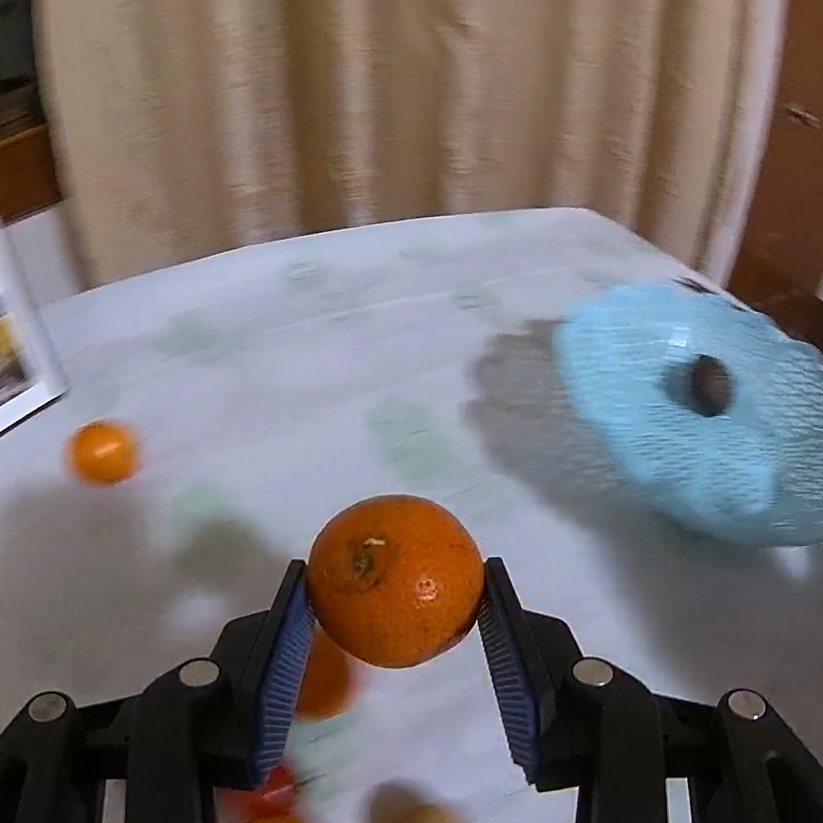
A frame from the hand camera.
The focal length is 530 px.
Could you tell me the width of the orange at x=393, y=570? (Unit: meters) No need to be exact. 0.04 meters
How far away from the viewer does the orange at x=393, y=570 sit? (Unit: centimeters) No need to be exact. 10 centimeters
